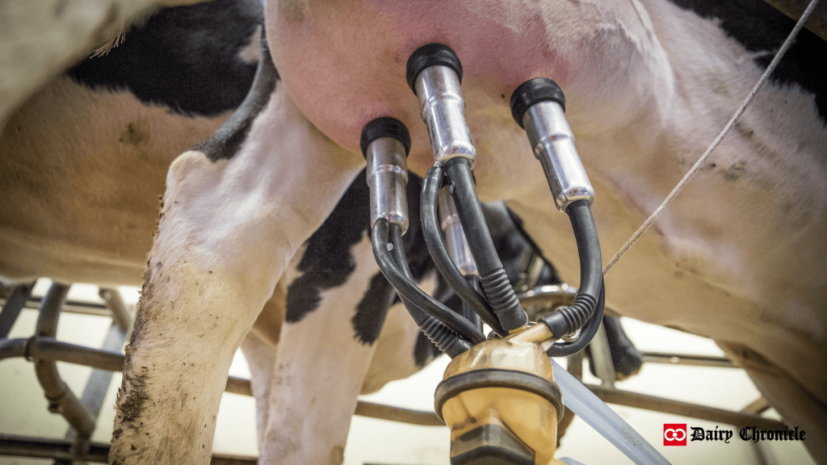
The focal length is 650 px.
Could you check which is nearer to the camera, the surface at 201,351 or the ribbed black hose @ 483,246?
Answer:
ribbed black hose @ 483,246
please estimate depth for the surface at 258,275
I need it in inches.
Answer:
44.6
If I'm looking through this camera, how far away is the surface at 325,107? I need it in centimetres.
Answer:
112.7
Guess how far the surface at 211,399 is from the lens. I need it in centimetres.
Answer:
105.1
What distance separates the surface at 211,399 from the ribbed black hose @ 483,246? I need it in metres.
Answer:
0.550
